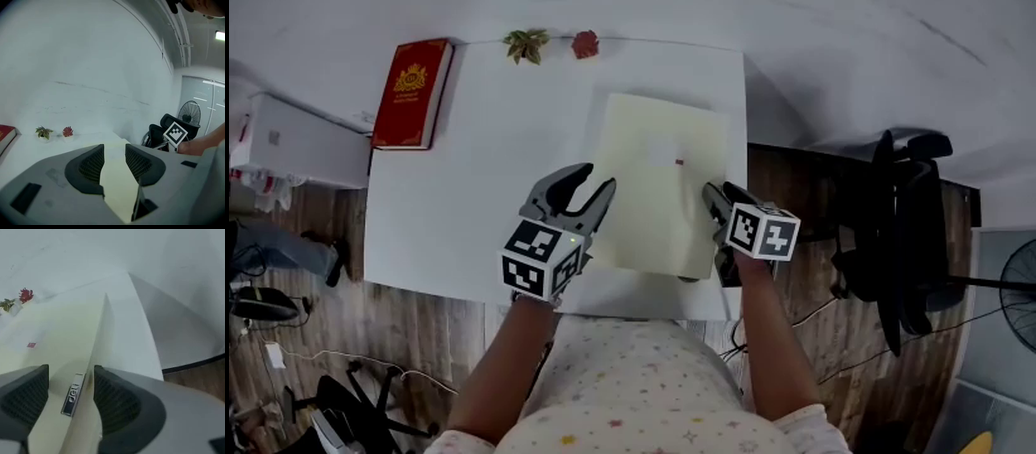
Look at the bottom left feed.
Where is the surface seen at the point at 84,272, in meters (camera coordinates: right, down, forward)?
(-0.078, -0.212, 0.331)

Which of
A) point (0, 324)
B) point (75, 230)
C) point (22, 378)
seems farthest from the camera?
point (0, 324)

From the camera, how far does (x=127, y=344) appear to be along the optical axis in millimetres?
208

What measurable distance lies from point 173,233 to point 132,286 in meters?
0.20

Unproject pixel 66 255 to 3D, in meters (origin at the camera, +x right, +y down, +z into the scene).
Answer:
(-0.123, -0.251, 0.280)

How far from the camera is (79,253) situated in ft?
0.92

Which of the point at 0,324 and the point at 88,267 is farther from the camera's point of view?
the point at 0,324

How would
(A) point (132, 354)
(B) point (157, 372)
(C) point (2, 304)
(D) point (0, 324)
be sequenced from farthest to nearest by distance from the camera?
(D) point (0, 324) > (C) point (2, 304) > (A) point (132, 354) > (B) point (157, 372)

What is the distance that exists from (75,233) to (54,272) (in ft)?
0.48

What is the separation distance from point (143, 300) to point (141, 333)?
0.836 feet

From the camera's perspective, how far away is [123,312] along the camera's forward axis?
0.827 feet

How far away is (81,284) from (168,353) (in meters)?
0.58

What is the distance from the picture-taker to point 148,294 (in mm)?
407

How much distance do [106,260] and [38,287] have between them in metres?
0.27

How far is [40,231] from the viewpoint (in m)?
0.20

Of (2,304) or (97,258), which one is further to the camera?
(2,304)

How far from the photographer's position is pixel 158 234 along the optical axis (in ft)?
0.84

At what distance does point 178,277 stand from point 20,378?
0.46 m

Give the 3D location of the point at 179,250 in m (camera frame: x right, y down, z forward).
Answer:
(0.218, -0.243, 0.292)

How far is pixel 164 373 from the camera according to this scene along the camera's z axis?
0.84 meters

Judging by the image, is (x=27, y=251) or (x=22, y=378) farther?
(x=27, y=251)

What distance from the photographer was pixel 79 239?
9.69 inches

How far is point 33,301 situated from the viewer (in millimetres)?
337
